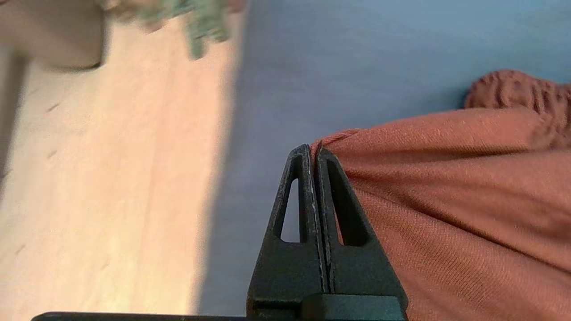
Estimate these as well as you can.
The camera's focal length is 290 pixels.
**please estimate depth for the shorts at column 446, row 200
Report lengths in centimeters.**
approx. 14.8 centimeters

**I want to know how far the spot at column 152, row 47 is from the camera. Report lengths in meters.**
approx. 0.878 meters

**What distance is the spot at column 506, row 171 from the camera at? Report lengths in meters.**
approx. 0.144 meters

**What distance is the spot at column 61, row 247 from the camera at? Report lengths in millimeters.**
approx. 803 millimeters

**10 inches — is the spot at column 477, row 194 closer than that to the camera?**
yes

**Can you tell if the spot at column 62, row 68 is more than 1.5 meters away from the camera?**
no

